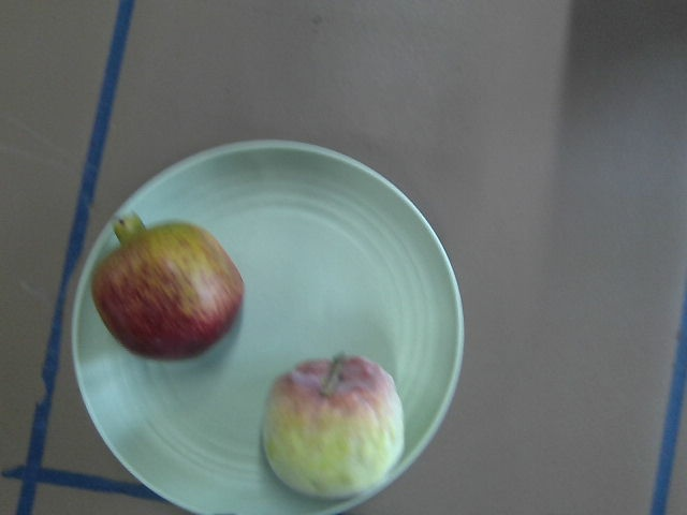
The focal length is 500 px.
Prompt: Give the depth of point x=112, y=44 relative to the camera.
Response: 32 centimetres

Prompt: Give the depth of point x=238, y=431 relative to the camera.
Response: 31 centimetres

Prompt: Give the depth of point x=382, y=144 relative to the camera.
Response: 33 centimetres

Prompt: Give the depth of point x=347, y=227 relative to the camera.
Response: 31 centimetres

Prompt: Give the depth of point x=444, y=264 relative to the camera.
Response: 29 centimetres

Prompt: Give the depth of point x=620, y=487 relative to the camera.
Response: 32 centimetres

